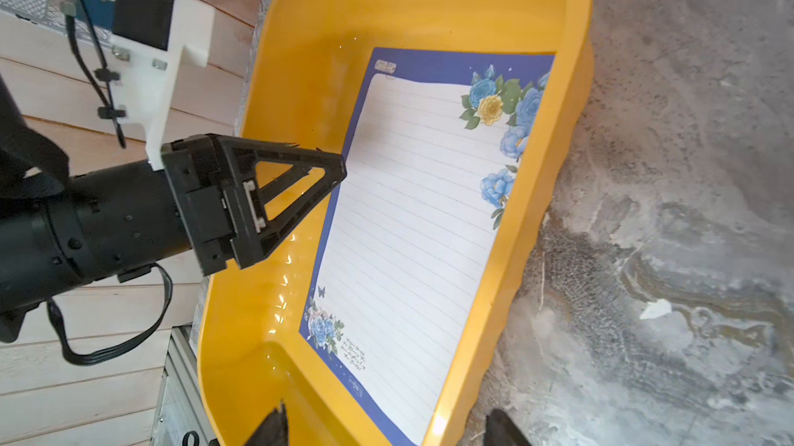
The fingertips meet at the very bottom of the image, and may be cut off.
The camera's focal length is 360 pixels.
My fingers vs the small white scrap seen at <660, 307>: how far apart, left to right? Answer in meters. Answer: For the small white scrap seen at <660, 307>: 0.120 meters to the right.
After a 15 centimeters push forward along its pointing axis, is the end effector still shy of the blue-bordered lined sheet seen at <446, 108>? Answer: Yes
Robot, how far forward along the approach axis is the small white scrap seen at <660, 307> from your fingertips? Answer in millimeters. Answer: 66 millimeters more.
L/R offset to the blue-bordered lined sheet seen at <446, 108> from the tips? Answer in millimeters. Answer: Close to 37 millimeters to the right.
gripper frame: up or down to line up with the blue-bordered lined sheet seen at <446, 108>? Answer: In the end effector's frame, the vertical direction toward the blue-bordered lined sheet seen at <446, 108> is up.
